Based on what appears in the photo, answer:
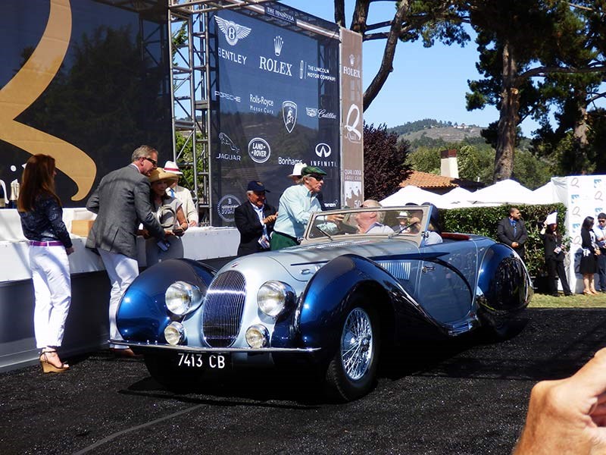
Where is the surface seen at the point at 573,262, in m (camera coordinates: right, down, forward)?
(5.42, 0.69, 14.59)

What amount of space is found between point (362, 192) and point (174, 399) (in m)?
12.7

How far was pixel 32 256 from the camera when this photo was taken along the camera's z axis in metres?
6.21

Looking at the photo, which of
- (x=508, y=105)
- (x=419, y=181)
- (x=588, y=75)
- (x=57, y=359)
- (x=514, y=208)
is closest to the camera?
(x=57, y=359)

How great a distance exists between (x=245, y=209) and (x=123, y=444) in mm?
4115

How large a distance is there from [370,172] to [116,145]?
1630 centimetres

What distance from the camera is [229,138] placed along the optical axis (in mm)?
13000

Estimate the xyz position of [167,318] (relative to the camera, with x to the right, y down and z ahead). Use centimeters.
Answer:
(-98, 66, 528)

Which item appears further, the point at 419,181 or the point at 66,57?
the point at 419,181

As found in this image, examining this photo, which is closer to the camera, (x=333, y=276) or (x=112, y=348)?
(x=333, y=276)

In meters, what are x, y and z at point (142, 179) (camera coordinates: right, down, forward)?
(-1.48, -0.44, 6.71)

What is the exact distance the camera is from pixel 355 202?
1698 cm

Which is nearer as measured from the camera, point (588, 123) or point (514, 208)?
point (514, 208)

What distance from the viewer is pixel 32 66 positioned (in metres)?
10.3

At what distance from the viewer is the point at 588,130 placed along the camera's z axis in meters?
34.8

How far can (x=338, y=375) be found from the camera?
4.75m

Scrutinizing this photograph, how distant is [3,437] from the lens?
4383 millimetres

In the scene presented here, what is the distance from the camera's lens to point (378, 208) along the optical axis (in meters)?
6.73

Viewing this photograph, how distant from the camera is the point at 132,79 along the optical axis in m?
11.7

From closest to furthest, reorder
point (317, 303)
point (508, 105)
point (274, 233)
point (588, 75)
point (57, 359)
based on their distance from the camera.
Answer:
point (317, 303), point (57, 359), point (274, 233), point (508, 105), point (588, 75)

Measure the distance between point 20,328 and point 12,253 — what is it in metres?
0.67

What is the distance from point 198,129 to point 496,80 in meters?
24.4

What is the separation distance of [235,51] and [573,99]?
25.0 meters
